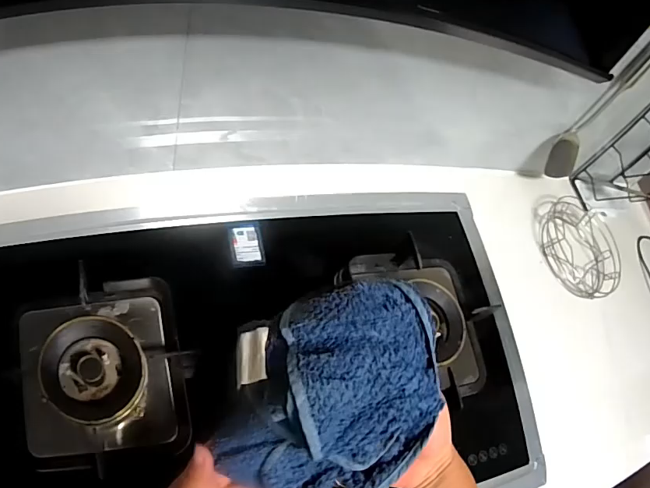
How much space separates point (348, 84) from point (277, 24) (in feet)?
0.478

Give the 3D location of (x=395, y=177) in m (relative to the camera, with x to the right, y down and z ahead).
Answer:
(0.121, -0.113, 0.807)

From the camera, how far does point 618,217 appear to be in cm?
98.2

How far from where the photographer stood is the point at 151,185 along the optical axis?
2.061 feet

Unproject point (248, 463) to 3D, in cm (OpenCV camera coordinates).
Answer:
(-5.4, 16.3, 32.8)

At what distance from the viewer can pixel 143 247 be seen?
56.5cm

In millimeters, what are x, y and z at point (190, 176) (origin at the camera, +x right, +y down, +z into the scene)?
(-188, -99, 662)

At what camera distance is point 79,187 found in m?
0.592

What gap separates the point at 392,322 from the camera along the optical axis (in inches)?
12.20

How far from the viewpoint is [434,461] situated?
0.352m

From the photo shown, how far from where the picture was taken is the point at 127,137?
21.97 inches

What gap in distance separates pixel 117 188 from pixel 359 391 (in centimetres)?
47.5

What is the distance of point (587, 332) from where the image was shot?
2.497 ft

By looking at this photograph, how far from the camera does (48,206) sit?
1.849 feet
